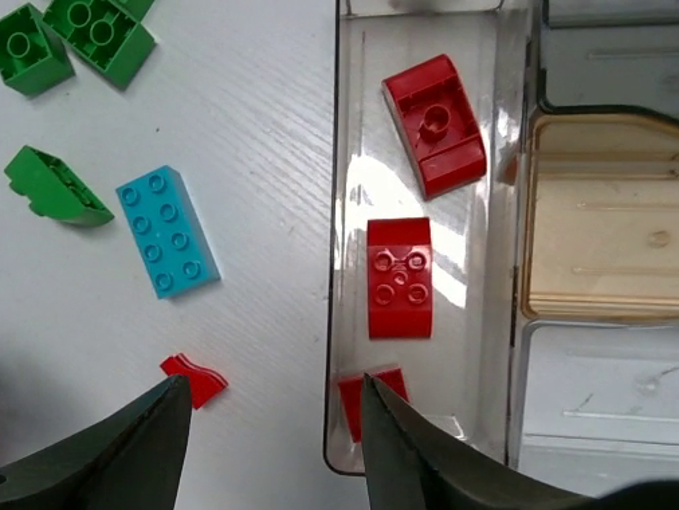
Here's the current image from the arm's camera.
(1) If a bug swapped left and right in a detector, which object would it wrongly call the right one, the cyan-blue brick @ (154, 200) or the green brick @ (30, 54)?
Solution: the green brick
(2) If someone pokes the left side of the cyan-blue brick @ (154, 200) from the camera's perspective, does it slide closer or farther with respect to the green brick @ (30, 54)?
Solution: farther
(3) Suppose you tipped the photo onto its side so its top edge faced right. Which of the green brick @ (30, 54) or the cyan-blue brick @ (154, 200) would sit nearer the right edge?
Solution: the green brick
